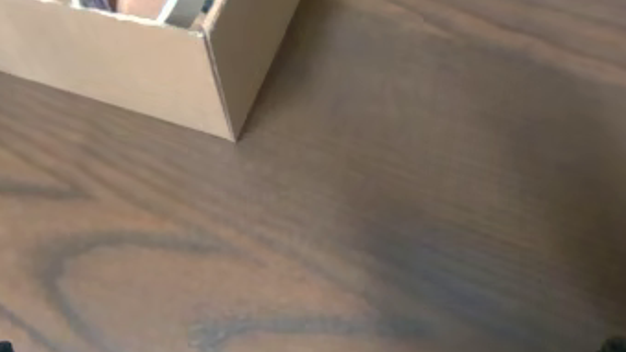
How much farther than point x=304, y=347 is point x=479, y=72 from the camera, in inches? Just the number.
2.8
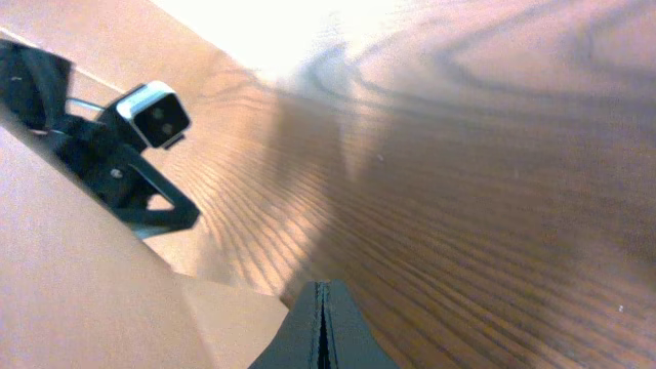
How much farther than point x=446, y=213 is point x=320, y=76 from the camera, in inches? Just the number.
7.5
